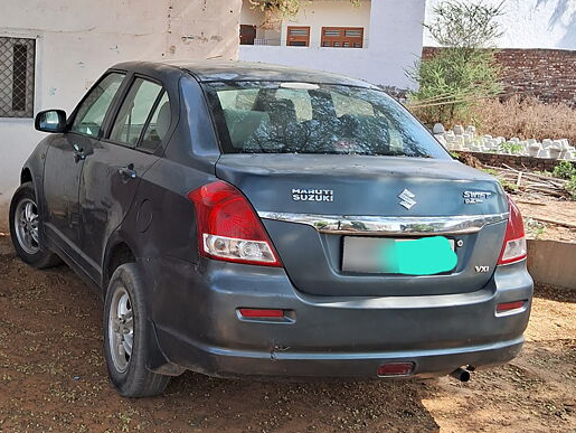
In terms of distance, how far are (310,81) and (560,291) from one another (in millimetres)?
3634

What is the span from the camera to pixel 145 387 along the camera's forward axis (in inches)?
166

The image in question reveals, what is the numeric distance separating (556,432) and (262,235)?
193cm

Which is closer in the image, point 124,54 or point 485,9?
point 124,54

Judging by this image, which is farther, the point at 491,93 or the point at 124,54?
the point at 491,93

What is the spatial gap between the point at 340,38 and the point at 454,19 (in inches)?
428

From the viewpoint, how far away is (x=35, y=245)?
22.1 ft

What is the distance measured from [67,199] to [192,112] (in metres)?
1.56

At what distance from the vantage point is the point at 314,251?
3660mm

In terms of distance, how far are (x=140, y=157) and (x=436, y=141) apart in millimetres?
1595

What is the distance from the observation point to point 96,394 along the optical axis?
4412mm

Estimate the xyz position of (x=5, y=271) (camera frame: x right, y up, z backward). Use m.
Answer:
(-2.16, -0.42, -6.69)

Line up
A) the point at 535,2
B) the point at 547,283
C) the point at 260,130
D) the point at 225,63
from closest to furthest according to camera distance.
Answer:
the point at 260,130 < the point at 225,63 < the point at 547,283 < the point at 535,2

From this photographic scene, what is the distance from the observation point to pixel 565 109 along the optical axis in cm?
2238

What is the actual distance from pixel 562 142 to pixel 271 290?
1424 centimetres

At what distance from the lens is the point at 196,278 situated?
3.69 meters

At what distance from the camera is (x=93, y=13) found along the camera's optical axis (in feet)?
27.1

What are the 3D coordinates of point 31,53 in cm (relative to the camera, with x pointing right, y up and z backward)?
(-238, 152, -812)

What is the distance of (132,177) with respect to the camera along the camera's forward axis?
4.49m

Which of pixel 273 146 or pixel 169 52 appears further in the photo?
pixel 169 52

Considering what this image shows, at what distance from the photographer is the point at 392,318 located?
12.2 ft

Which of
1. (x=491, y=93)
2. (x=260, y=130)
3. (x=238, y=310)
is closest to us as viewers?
(x=238, y=310)

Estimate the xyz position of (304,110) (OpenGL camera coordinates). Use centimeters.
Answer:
(9, 55, -458)
